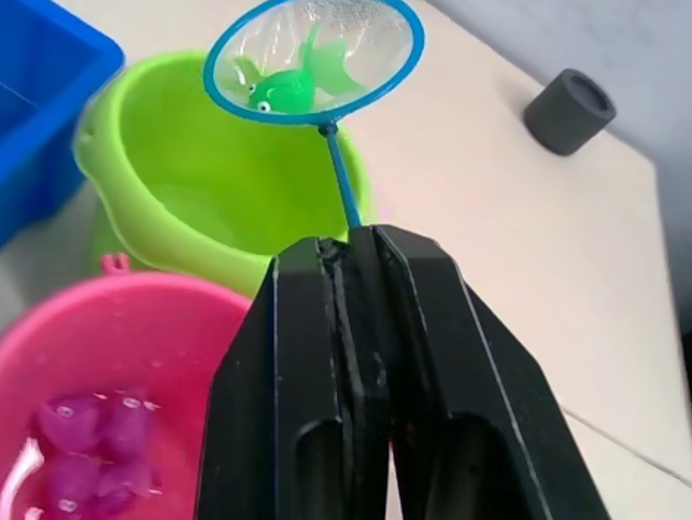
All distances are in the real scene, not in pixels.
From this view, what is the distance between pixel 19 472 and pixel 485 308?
0.644 ft

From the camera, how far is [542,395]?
2.49 inches

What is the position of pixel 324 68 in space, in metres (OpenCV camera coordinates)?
(-0.008, -0.067, 0.204)

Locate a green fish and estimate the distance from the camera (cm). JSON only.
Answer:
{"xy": [290, 78], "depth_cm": 20.4}

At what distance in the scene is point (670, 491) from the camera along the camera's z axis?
39.2cm

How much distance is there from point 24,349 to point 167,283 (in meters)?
0.05

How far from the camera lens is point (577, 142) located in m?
0.59

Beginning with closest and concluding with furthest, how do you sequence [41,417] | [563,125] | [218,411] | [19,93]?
[218,411], [41,417], [19,93], [563,125]

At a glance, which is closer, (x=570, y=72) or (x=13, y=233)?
(x=13, y=233)

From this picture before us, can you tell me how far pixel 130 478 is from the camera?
0.21 metres

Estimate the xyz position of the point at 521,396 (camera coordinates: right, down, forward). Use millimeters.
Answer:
(18, 14, 62)

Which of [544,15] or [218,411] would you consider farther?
[544,15]

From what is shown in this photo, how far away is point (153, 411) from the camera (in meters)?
0.23

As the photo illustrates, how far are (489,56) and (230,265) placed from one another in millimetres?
576

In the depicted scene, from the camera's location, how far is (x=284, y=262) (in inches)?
3.01

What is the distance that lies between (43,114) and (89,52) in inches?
2.06

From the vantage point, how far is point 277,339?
0.06 m

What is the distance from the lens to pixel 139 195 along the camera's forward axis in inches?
7.79
